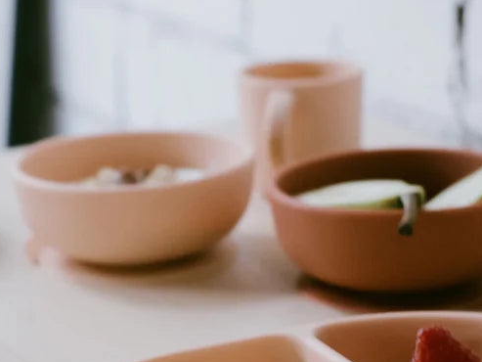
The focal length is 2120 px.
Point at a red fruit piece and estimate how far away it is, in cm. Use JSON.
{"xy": [438, 361], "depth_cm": 84.7}
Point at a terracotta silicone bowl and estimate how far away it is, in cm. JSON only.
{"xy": [375, 231], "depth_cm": 99.8}
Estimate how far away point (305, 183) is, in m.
1.095
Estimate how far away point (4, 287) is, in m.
1.078
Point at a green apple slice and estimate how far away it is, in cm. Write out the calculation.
Position in the image: (363, 194)
Endpoints: (295, 198), (422, 191)
Apparent size = √((422 - 295)² + (198 - 191)²) = 127 px
Real size ≈ 6.2 cm
Depth = focal length × real size / apparent size = 2120 × 6.2 / 127 = 103.5 cm
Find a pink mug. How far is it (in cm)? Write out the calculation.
Position in the image: (299, 113)
Endpoints: (247, 137), (361, 81)
Apparent size = √((361 - 247)² + (137 - 81)²) = 127 px
Real size ≈ 7.0 cm
Depth = focal length × real size / apparent size = 2120 × 7.0 / 127 = 116.9 cm
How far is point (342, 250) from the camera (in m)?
1.010
